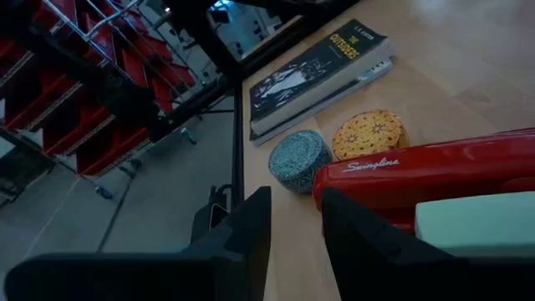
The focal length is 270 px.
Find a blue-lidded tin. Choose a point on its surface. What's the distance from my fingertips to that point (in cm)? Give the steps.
Where the fingertips would meet: at (296, 198), depth: about 10.9 cm
Blue-lidded tin: at (299, 155), depth: about 26.3 cm
Forward = object depth - fingertip depth = 26.3 - 10.9 = 15.4 cm
Right of the fingertips: about 1.8 cm
Down from the fingertips: about -1.6 cm
Straight-line distance = sqrt(forward^2 + right^2 + down^2) = sqrt(15.4^2 + 1.8^2 + (-1.6)^2) = 15.6 cm
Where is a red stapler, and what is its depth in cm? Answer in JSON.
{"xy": [483, 165], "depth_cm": 14.7}
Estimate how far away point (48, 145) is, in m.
2.29
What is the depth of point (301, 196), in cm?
28.6
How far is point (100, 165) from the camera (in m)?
2.49
